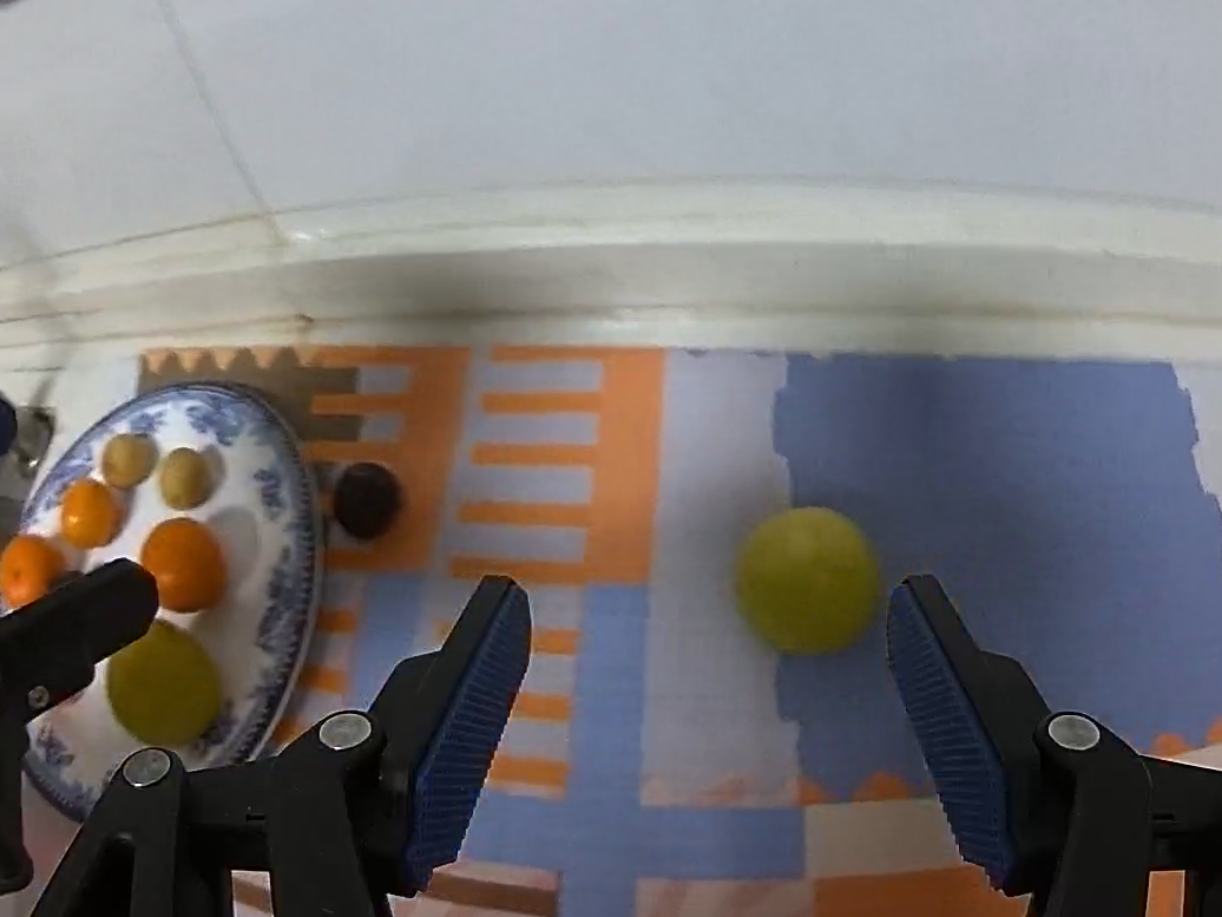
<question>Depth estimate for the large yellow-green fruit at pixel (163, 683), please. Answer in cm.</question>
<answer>~18.6 centimeters</answer>
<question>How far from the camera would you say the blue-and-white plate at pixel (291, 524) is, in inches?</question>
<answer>~10.0 inches</answer>
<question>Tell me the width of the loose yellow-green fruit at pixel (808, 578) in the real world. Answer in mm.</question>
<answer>~46 millimeters</answer>
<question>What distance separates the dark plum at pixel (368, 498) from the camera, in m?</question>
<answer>~0.254 meters</answer>
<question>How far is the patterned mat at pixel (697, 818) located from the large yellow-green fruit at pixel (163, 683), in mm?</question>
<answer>~191 millimeters</answer>
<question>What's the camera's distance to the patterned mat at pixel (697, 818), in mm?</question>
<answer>~204 millimeters</answer>
